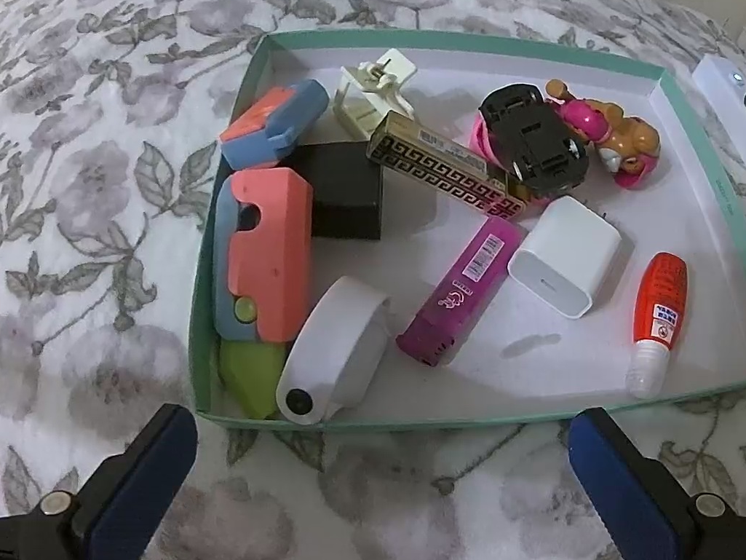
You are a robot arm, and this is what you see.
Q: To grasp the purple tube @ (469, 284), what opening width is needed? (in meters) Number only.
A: 0.02
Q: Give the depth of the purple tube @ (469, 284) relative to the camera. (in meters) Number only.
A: 0.20
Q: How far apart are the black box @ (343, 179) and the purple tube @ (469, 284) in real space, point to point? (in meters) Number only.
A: 0.07
